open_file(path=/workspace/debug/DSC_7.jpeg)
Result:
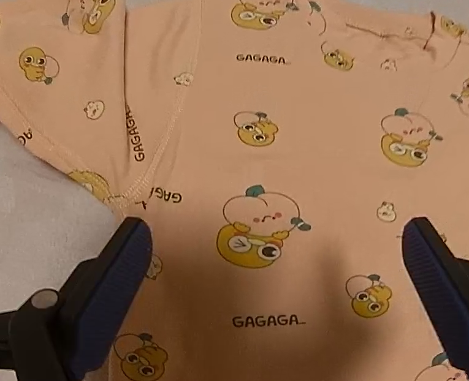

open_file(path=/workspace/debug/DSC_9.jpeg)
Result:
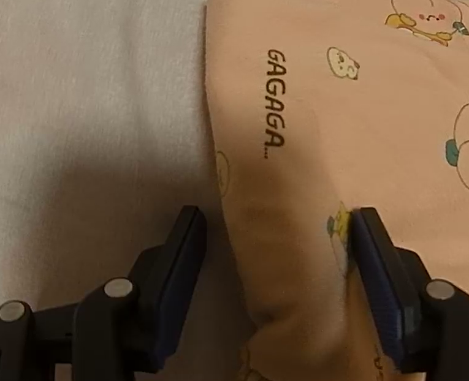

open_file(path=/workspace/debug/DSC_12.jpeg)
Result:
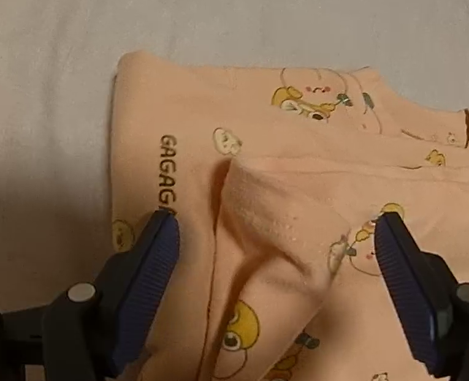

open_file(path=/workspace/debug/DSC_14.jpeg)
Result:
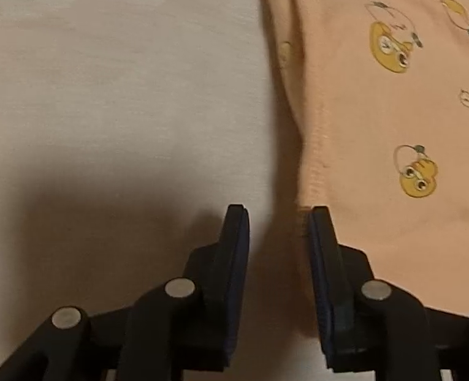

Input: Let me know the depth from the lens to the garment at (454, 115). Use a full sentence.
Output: Looking through the camera, the garment at (454, 115) is about 180 millimetres away.
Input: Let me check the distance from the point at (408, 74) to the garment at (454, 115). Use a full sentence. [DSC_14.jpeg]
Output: A straight line from the point at (408, 74) to the garment at (454, 115) would be 37 millimetres long.
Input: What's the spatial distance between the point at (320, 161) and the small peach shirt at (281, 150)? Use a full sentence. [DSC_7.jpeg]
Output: A straight line from the point at (320, 161) to the small peach shirt at (281, 150) would be 23 millimetres long.
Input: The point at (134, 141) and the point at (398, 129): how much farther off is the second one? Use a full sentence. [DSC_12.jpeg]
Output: The distance from the camera to the point at (398, 129) exceeds that to the point at (134, 141) by 83 millimetres.
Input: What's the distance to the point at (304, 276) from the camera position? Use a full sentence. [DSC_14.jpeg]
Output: As far as I can tell, the point at (304, 276) is 159 millimetres from the camera.
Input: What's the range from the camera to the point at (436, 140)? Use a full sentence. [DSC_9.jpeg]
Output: The point at (436, 140) lies at roughly 124 millimetres from the camera.
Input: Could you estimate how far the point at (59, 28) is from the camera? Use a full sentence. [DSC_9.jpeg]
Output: Measured from the camera, the point at (59, 28) is 128 millimetres away.
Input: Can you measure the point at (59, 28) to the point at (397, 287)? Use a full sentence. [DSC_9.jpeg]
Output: The straight-line distance between the point at (59, 28) and the point at (397, 287) is 144 millimetres.
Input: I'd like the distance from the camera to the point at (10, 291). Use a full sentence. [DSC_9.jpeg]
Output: The distance between the lens and the point at (10, 291) is 103 millimetres.
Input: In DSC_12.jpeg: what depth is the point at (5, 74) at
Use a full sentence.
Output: The scene depth at the point at (5, 74) is 141 millimetres.
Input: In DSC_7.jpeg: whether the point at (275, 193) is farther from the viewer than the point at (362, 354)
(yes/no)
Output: yes
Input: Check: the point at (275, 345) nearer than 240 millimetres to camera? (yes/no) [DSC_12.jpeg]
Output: yes
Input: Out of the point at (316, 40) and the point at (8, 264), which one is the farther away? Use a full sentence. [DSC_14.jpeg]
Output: Given the point at (316, 40) and the point at (8, 264), the farther one from the lens is the point at (316, 40).
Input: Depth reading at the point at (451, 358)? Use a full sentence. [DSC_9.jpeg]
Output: Measured from the camera, the point at (451, 358) is 56 millimetres away.
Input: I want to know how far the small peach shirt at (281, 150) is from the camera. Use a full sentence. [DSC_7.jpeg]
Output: The camera's distance to the small peach shirt at (281, 150) comes out to 212 millimetres.
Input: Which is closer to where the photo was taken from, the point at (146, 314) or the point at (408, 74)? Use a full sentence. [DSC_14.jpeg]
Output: Of the point at (146, 314) and the point at (408, 74), the lower depth value goes to the point at (146, 314).
